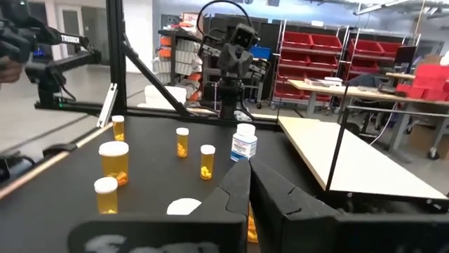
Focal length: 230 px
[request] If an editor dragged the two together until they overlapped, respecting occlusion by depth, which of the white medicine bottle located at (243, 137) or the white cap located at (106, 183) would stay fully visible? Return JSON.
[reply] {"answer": "the white cap"}
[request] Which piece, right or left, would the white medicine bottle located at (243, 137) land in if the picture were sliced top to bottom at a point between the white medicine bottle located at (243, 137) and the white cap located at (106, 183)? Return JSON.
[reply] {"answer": "right"}
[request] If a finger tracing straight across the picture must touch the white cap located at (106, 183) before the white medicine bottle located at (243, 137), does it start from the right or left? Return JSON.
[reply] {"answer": "left"}
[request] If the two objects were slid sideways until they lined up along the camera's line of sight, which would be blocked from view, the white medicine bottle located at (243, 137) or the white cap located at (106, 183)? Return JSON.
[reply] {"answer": "the white medicine bottle"}
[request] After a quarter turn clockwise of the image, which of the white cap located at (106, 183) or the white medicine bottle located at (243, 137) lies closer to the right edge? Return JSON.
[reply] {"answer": "the white medicine bottle"}
